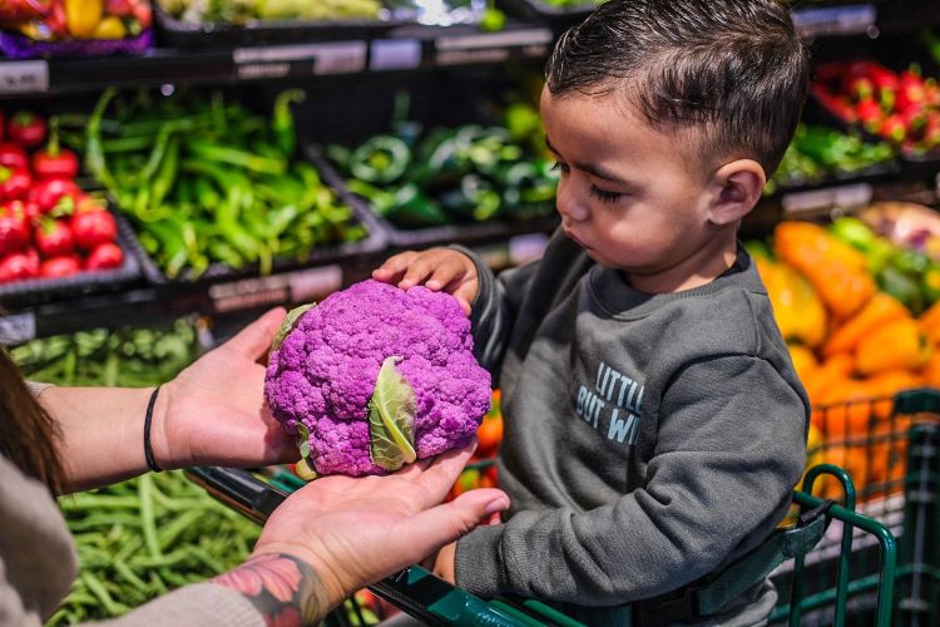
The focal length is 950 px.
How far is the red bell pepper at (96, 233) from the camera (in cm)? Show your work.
Edge pixels: (73, 235), (116, 222)
Real span ~ 11.5 cm
Span in the image = sqrt((116 - 73)**2 + (235 - 222)**2) = 45 px
Distance from the camera = focal length * real span / span in the image = 950 * 11.5 / 45 = 242.8 cm
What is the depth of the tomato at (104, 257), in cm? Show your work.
Edge pixels: (85, 259), (123, 259)
Real span ~ 9.7 cm
Span in the image = 123 - 85 = 38 px
Distance from the camera = focal length * real span / span in the image = 950 * 9.7 / 38 = 242.5 cm
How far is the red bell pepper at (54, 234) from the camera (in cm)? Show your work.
Edge pixels: (34, 237), (74, 237)
Real span ~ 10.2 cm
Span in the image = 74 - 34 = 40 px
Distance from the camera = focal length * real span / span in the image = 950 * 10.2 / 40 = 242.2 cm
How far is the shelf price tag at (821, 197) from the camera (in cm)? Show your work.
Edge pixels: (781, 207), (872, 194)
Real span ~ 30.0 cm
Span in the image = sqrt((872 - 781)**2 + (207 - 194)**2) = 92 px
Distance from the camera = focal length * real span / span in the image = 950 * 30.0 / 92 = 309.8 cm
